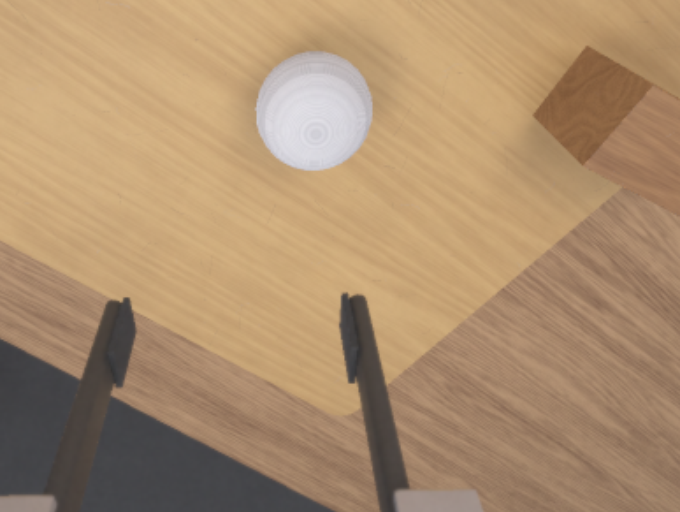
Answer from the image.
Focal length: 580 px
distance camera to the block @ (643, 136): 0.269 m
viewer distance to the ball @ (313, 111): 0.258 m
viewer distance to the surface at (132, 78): 0.295 m
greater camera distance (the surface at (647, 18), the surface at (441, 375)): The surface at (441, 375)
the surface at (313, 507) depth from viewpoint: 2.093 m
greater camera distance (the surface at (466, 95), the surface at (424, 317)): The surface at (424, 317)
